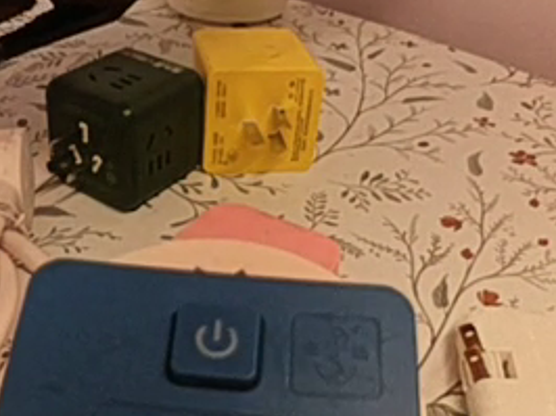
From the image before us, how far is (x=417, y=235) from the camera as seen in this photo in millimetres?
342

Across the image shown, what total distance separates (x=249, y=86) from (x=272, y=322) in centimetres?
25.5

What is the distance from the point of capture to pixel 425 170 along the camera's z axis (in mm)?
394

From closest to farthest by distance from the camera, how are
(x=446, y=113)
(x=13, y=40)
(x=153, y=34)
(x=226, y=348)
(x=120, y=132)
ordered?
(x=226, y=348)
(x=13, y=40)
(x=120, y=132)
(x=446, y=113)
(x=153, y=34)

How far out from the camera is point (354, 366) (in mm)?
98

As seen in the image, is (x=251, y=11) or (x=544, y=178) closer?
(x=544, y=178)

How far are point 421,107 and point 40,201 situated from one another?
0.832 ft

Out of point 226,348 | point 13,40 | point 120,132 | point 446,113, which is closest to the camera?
point 226,348

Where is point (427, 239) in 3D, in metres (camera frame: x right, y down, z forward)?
(0.072, 0.015, 0.339)

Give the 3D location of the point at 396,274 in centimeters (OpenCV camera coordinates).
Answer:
(5.3, 3.0, 31.4)

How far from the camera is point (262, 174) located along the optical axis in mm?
372

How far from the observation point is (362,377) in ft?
0.320

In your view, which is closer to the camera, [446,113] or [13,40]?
[13,40]

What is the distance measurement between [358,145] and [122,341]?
32.5cm

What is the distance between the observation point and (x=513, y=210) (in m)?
0.369

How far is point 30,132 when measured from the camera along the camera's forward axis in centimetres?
38.4

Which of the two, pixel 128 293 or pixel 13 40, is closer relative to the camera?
pixel 128 293

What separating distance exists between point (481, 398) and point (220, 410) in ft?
0.565

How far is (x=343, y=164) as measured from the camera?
0.390 meters

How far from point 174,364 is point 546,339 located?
20.8 cm

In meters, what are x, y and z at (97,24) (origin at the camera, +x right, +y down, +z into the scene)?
(-0.072, -0.074, 0.275)

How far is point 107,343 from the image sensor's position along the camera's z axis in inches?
3.75

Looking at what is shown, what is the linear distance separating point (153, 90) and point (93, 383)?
24.0cm
